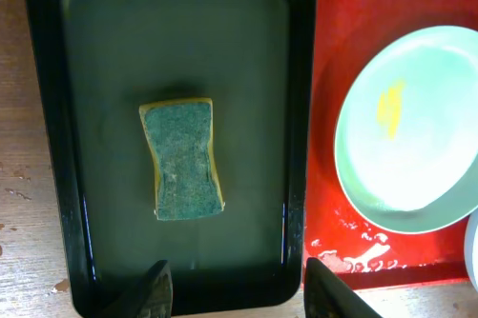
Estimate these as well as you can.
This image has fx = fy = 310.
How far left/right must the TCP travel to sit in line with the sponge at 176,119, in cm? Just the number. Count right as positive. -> -5
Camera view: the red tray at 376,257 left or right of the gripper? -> right
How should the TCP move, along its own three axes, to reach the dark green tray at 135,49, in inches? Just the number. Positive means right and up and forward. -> (-3, 2, 7)
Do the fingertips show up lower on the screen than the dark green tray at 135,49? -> yes
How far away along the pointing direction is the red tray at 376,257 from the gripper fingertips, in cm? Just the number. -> 18
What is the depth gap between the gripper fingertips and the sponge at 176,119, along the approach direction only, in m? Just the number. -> 0.15
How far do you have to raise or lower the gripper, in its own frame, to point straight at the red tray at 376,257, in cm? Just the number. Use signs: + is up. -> -15
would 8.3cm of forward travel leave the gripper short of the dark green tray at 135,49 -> yes
